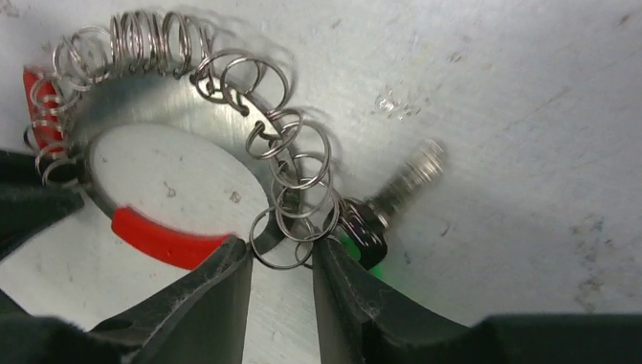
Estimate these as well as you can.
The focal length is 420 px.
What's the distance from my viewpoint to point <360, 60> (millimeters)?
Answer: about 128 mm
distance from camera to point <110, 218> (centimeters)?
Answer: about 21.1 cm
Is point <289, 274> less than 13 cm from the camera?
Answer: no
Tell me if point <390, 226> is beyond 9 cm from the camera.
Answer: yes
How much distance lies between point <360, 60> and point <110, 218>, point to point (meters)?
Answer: about 0.159 m
